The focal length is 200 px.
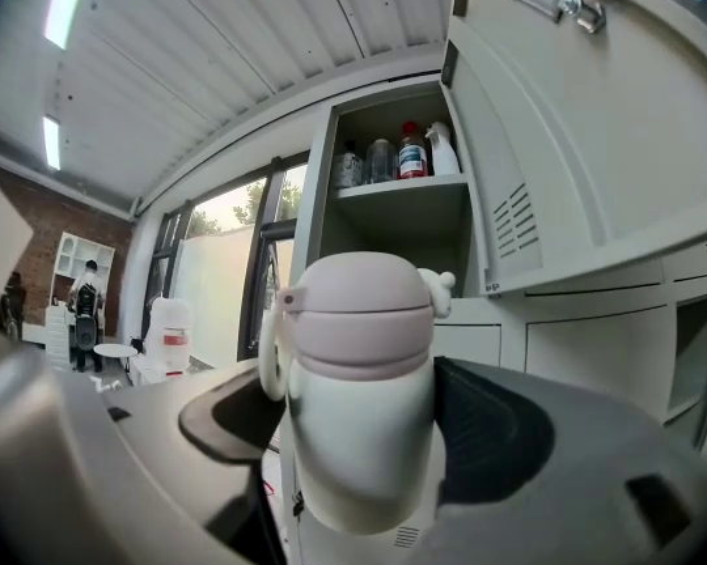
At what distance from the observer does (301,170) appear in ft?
4.738

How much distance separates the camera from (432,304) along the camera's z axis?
77 mm

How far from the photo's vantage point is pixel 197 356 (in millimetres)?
1539

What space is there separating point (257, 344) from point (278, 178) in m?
1.290

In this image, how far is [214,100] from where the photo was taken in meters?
1.031

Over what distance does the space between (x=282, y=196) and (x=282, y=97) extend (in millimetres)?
770

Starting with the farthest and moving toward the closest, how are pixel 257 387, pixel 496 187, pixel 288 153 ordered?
1. pixel 288 153
2. pixel 496 187
3. pixel 257 387

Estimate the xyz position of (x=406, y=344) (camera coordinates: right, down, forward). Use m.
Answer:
(0.018, 0.021, 0.065)

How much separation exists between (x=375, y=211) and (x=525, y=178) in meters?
0.303

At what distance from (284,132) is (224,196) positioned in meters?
1.036

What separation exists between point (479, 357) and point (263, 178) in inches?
75.28

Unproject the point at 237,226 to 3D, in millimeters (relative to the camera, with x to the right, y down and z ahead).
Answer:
(-1018, -470, 1541)

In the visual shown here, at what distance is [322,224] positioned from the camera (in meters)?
0.338

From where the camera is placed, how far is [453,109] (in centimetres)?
23.4

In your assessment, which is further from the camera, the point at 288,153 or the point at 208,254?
the point at 208,254

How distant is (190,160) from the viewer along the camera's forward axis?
4.807 ft

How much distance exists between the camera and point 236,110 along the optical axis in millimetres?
1183

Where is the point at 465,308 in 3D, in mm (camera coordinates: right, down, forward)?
(127, 31, 208)

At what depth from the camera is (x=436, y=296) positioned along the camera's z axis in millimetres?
76

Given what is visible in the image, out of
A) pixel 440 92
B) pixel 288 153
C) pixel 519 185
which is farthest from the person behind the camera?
pixel 288 153

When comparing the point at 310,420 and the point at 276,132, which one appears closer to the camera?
the point at 310,420

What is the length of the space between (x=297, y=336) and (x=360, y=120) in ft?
1.650
